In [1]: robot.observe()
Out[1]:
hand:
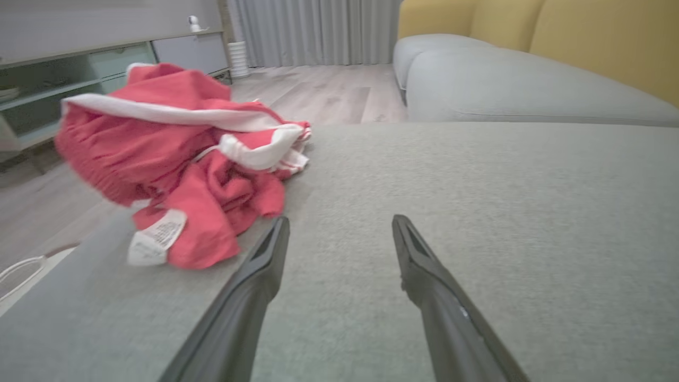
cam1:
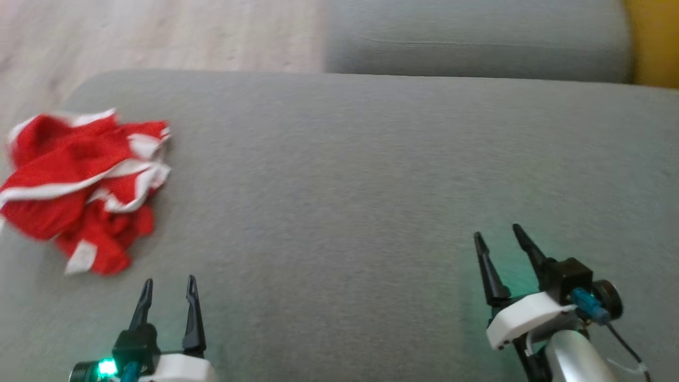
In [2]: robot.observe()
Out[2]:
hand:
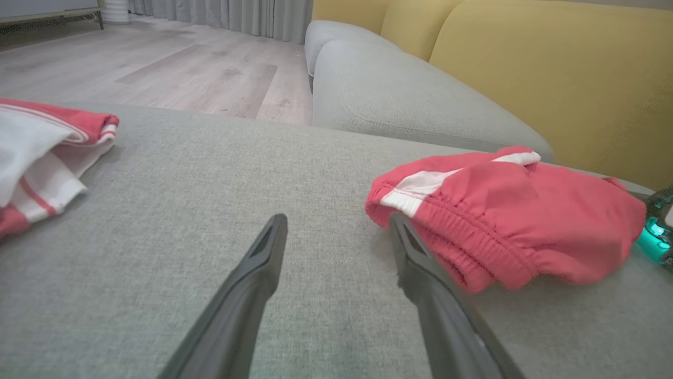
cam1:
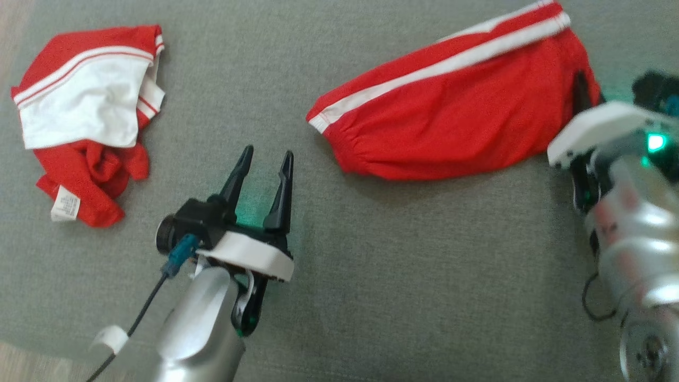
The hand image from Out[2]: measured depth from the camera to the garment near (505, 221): 14 cm
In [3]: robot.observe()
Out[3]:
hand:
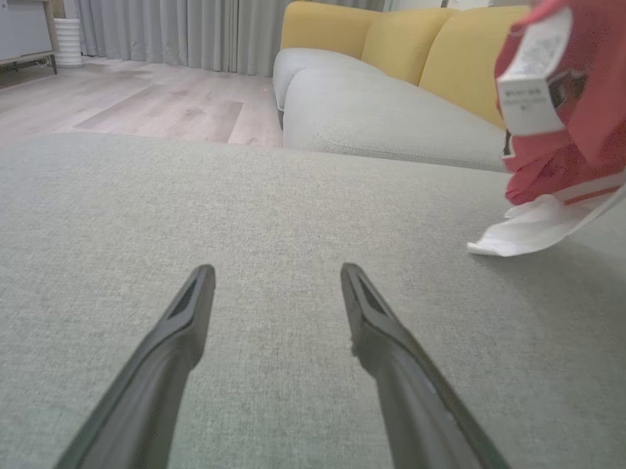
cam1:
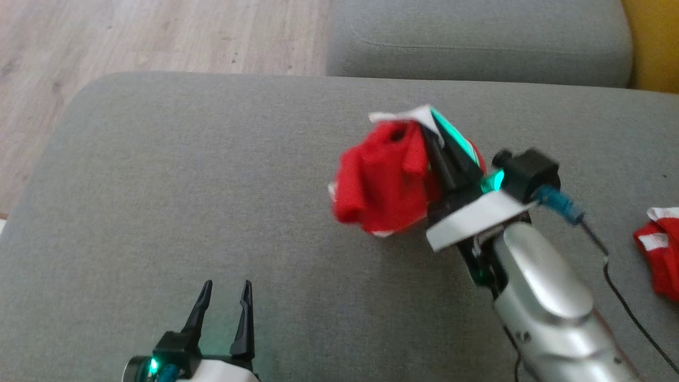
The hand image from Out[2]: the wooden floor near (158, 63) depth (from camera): 156 cm
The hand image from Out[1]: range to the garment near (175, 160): 20 cm
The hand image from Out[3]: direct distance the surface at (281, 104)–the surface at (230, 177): 159 cm
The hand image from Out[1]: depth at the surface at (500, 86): 63 cm
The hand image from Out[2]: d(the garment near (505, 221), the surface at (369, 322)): 9 cm
